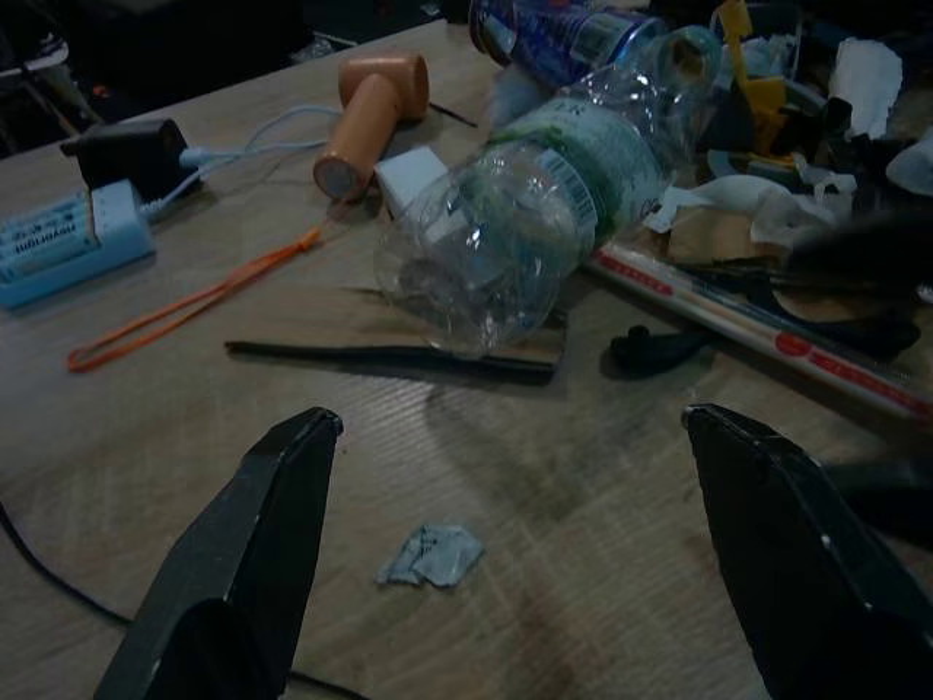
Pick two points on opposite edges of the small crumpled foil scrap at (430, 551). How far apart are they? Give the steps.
Physical size ≈ 2.2 cm
Edge pixels: (428, 584), (433, 523)
Apparent size = sqrt((433 - 428)^2 + (584 - 523)^2) = 61 px
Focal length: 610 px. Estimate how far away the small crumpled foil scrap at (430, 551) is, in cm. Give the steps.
Depth = focal length * physical size / apparent size = 610 * 2.2 / 61 = 22.0 cm
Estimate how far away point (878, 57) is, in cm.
39.5
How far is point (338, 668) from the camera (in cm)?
19.7
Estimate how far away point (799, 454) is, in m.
0.084
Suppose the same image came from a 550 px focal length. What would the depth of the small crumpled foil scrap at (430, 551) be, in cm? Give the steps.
Depth = focal length * physical size / apparent size = 550 * 2.2 / 61 = 19.8 cm
